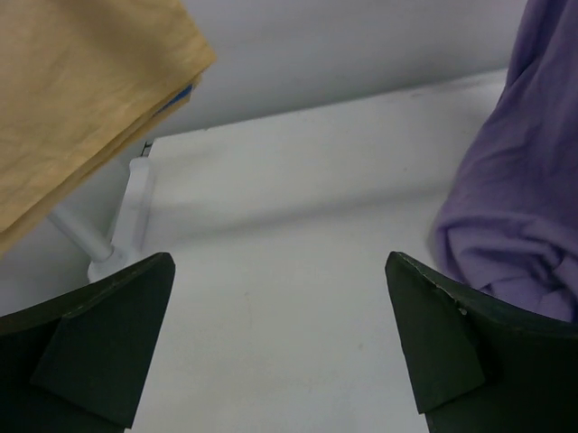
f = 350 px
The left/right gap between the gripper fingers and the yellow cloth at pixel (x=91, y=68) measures 12.3 cm to the left.
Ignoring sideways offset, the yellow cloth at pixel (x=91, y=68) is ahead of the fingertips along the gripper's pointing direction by 13.7 cm.
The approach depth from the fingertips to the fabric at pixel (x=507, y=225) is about 10.7 cm.
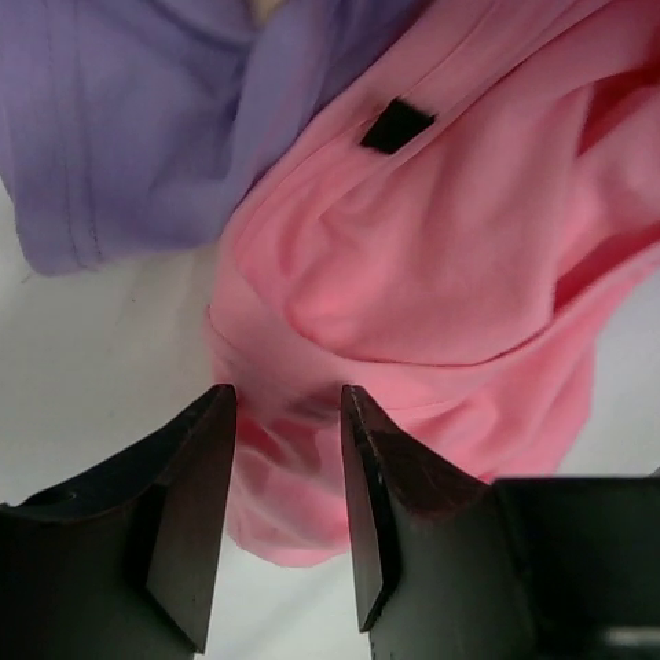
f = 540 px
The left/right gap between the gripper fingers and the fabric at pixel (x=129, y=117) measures 4.1 cm to the left.
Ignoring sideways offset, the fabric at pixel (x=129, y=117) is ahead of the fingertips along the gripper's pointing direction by 5.2 cm.
